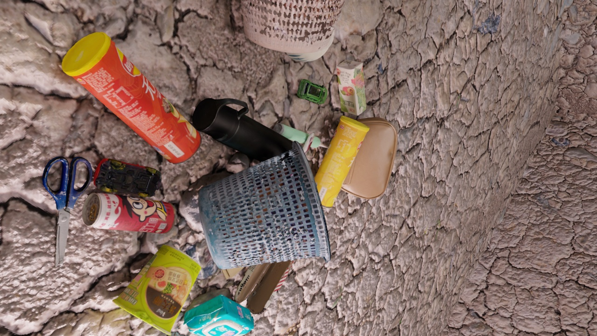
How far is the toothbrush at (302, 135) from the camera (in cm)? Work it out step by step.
Opposite edges: (273, 126), (326, 147)
Real size across the line of sight ≈ 12.8 cm
Size in pixels = sqrt((326 - 273)^2 + (147 - 126)^2) = 57 px
Focal length ≈ 430 px
Depth = focal length * real size / size in pixels = 430 * 12.8 / 57 = 96.6 cm
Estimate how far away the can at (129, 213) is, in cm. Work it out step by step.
Opposite edges: (82, 208), (175, 220)
Real size across the line of sight ≈ 14.6 cm
Size in pixels = sqrt((175 - 82)^2 + (220 - 208)^2) = 94 px
Depth = focal length * real size / size in pixels = 430 * 14.6 / 94 = 66.8 cm
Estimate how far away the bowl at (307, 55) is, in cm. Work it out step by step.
Opposite edges: (288, 56), (334, 31)
Real size across the line of sight ≈ 10.4 cm
Size in pixels = sqrt((334 - 288)^2 + (56 - 31)^2) = 52 px
Depth = focal length * real size / size in pixels = 430 * 10.4 / 52 = 86.0 cm
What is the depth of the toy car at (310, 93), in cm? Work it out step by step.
Opposite edges: (298, 86), (327, 97)
Real size across the line of sight ≈ 6.7 cm
Size in pixels = sqrt((327 - 298)^2 + (97 - 86)^2) = 31 px
Depth = focal length * real size / size in pixels = 430 * 6.7 / 31 = 92.9 cm
